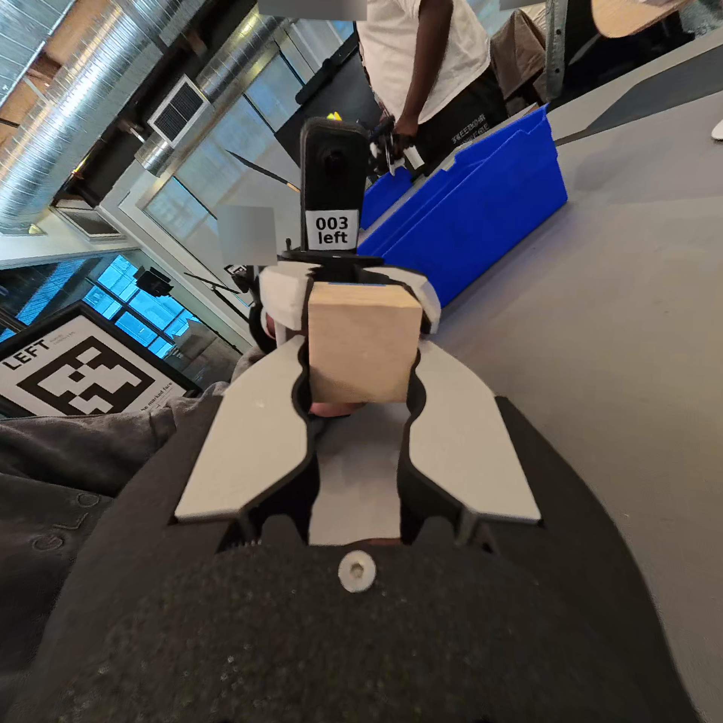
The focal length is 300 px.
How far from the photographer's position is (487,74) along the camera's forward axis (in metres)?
1.01

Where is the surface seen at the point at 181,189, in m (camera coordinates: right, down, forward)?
(-2.653, -2.537, 4.476)

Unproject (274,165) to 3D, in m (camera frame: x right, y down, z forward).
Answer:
(-1.259, -2.843, 4.399)

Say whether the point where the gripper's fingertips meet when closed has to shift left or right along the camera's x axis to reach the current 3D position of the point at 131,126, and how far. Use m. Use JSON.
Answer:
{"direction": "left", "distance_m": 2.670}

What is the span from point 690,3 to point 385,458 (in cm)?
157.9

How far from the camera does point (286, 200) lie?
4.57 metres

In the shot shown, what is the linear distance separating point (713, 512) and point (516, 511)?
121 millimetres

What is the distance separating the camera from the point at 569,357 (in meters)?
0.21

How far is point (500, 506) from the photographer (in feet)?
0.21

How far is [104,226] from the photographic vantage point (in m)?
4.04

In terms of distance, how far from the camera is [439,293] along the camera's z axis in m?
0.38

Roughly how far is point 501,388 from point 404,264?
0.604ft

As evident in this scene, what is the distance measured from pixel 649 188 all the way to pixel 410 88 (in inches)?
40.14

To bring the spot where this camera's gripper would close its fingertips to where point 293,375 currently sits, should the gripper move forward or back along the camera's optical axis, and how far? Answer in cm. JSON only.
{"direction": "back", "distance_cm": 4.4}

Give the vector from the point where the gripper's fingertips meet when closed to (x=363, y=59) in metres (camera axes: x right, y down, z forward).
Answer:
(0.007, -1.104, 0.975)

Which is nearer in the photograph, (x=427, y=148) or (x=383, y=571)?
(x=383, y=571)

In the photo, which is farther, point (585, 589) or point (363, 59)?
point (363, 59)

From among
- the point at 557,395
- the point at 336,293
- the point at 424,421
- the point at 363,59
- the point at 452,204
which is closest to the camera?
the point at 424,421

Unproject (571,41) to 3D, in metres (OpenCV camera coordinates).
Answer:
(0.864, -1.318, 1.249)

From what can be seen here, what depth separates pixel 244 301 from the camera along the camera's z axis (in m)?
4.55

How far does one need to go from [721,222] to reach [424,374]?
259mm

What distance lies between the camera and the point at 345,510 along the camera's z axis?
0.26 m

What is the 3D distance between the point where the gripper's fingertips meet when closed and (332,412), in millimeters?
93

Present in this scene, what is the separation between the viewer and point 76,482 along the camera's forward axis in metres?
0.31

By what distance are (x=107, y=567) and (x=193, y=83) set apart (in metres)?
5.07

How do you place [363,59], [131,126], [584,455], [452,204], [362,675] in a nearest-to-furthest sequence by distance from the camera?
[362,675] → [584,455] → [452,204] → [363,59] → [131,126]

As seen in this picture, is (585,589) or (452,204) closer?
(585,589)
